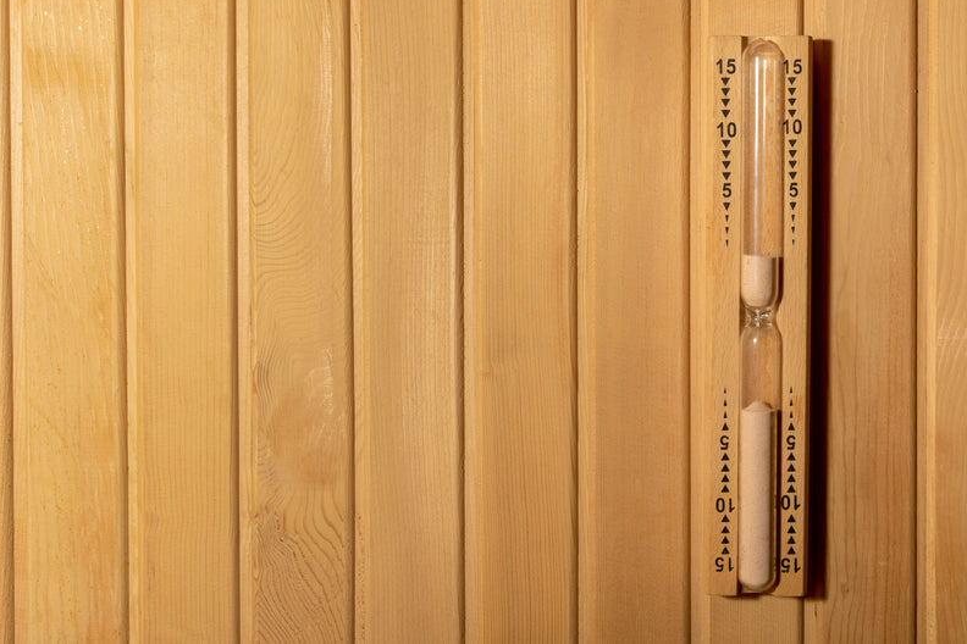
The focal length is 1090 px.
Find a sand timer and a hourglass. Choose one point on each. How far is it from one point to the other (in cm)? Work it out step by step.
Sand timer: at (762, 303), depth ≈ 56.0 cm
Hourglass: at (750, 315), depth ≈ 56.8 cm
Difference across the image ≈ 0.8 cm
Depth difference = 56.8 - 56.0 = 0.8 cm
Straight-line distance = √(difference across the image² + depth difference²) = √(0.8² + 0.8²) = 1.1 cm
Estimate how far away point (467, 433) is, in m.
0.590
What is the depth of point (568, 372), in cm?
58.6
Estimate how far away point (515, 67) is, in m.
0.583
